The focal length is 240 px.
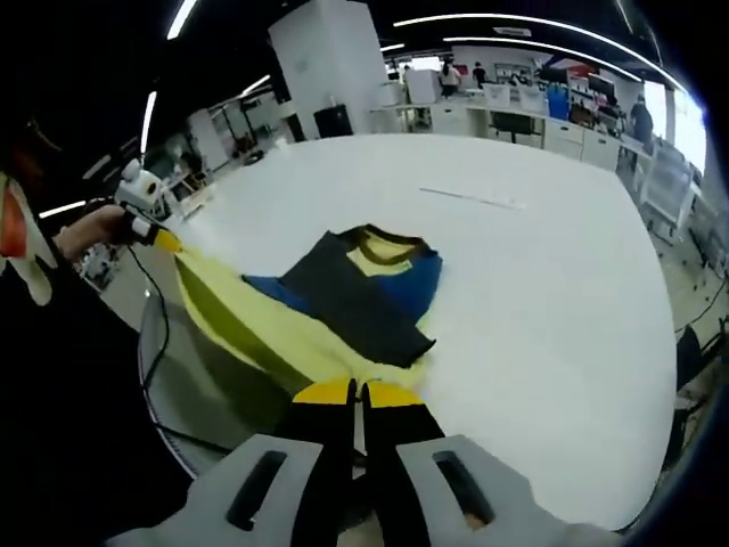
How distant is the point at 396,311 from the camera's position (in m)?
0.348

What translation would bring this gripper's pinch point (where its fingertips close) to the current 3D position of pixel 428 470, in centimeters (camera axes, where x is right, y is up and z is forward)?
(0.7, 0.3, -8.1)

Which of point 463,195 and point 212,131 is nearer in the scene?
point 463,195

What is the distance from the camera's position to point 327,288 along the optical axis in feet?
1.366

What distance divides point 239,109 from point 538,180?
6837mm

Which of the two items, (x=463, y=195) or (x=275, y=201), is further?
(x=275, y=201)

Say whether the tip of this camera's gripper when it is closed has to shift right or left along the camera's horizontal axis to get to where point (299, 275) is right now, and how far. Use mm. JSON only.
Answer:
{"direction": "left", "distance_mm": 131}

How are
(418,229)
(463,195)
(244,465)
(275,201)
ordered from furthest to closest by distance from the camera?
(275,201)
(463,195)
(418,229)
(244,465)

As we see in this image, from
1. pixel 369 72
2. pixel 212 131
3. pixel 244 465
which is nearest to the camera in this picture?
pixel 244 465

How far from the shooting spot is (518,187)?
1.775 ft

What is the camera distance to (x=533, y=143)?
2198 mm

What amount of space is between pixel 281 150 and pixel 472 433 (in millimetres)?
1895

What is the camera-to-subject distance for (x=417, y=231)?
1.630 feet

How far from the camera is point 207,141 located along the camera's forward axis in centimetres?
453.6

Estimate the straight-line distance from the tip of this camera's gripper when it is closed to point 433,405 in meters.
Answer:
0.180

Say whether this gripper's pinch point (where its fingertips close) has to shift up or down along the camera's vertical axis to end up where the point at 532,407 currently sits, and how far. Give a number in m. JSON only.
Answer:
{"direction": "down", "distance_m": 0.108}

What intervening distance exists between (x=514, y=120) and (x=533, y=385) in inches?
130.01

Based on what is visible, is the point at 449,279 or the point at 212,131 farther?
the point at 212,131

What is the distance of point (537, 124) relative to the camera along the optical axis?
6.472 feet

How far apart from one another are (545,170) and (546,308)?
611 millimetres

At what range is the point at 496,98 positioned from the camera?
1542 millimetres

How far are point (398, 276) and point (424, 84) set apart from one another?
2.503m

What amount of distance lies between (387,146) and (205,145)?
598.4 cm

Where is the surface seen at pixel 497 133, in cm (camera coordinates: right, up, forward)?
(185.6, 189.9, 247.8)

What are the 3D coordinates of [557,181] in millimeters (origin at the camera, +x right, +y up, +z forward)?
(623, 292, 529)

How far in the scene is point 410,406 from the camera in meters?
0.085

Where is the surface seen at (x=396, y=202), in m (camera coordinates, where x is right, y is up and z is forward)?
(0.096, 0.186, 0.603)
